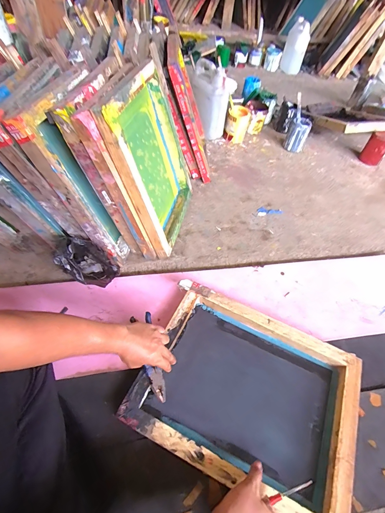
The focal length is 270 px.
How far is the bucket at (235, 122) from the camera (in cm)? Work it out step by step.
Edge pixels: (241, 105), (233, 144)
Actual span ≈ 19.6 cm
Span in pixels = √((241 − 233)² + (144 − 105)²) = 40 px
Depth = focal length × actual span / span in pixels = 270 × 19.6 / 40 = 132.3 cm
